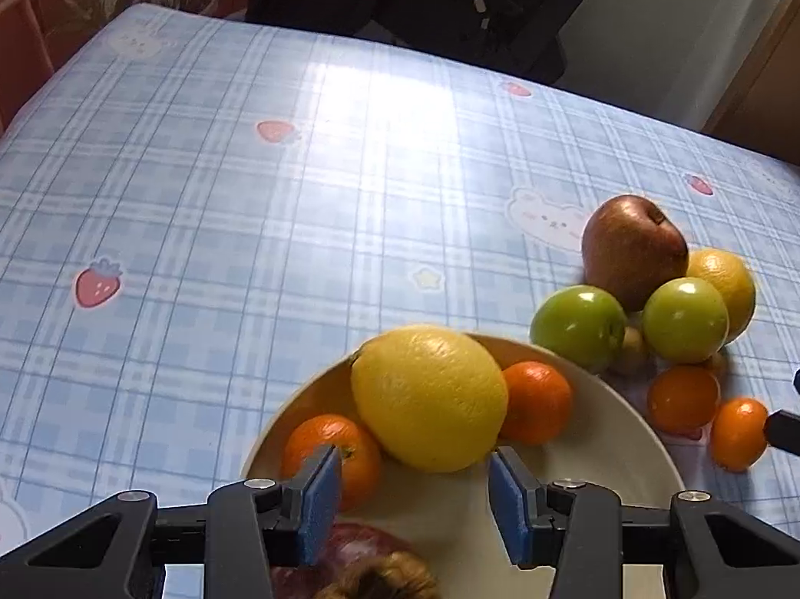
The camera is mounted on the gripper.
After a horizontal mirror of the image, is the lemon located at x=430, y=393 found to the right or left of the apple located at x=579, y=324? Answer: Right.
Which way, right or left, should the view swing so the shot moves off the lemon and onto the apple? Answer: Right.
For the part of the cream plate located at x=605, y=445 to be deleted by the crop, which half of the frame should be trimmed off, left or right? Answer: Right.
If the hand sits mid-frame, which side of it, right or left, has less room to spare because of the cream plate located at x=605, y=445? Answer: Right.
